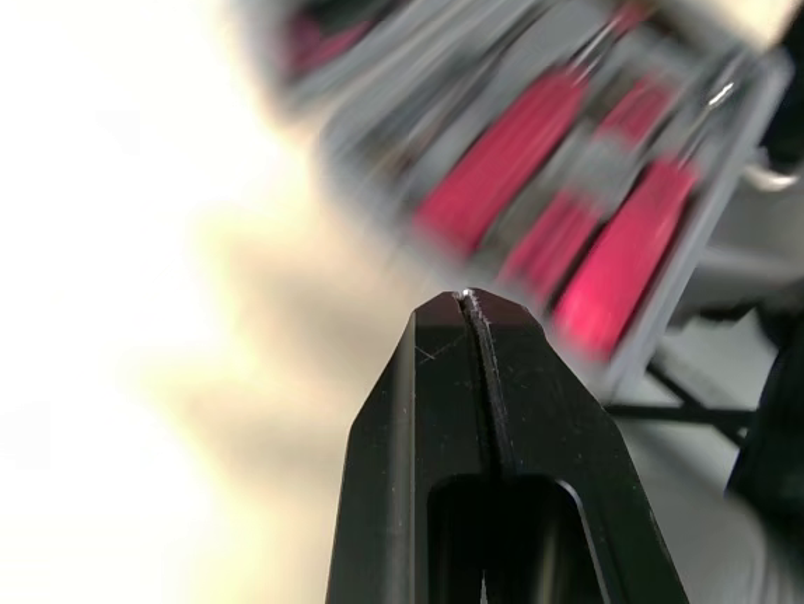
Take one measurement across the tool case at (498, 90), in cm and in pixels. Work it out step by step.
Real size: about 14.6 cm
Opposite edges: (377, 6), (708, 237)
Apparent size = sqrt((708 - 377)^2 + (237 - 6)^2) = 404 px
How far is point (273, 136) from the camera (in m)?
0.176
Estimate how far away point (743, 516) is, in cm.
23.0
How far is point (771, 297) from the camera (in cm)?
34.1
